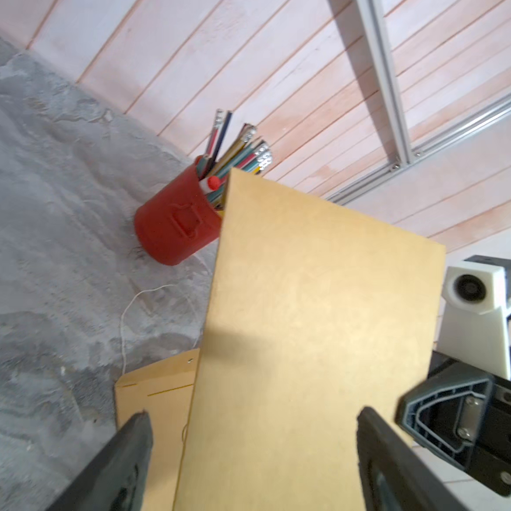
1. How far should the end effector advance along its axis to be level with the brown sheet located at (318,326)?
58 millimeters
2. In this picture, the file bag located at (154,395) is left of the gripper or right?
Left
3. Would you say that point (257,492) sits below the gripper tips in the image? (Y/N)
Y
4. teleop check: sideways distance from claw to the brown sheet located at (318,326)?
Right by 34 millimeters
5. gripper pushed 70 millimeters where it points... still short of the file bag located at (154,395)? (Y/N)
Y
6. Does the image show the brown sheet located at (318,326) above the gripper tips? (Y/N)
Y
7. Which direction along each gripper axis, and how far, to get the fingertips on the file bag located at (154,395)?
Left by 103 millimeters, down by 172 millimeters, forward by 149 millimeters
